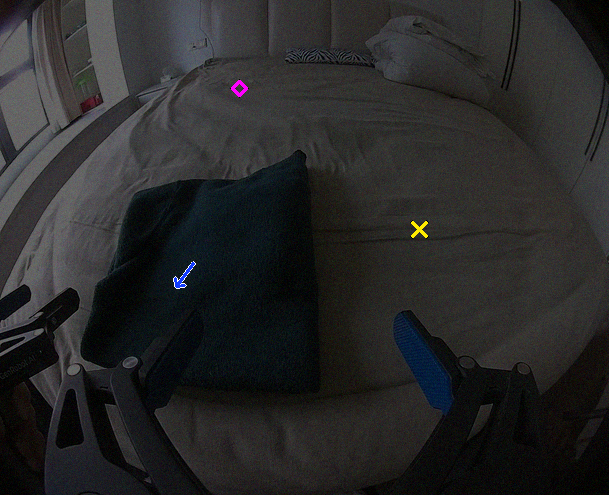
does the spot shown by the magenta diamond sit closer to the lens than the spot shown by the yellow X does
No.
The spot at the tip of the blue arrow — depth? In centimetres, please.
Approximately 26.0 centimeters.
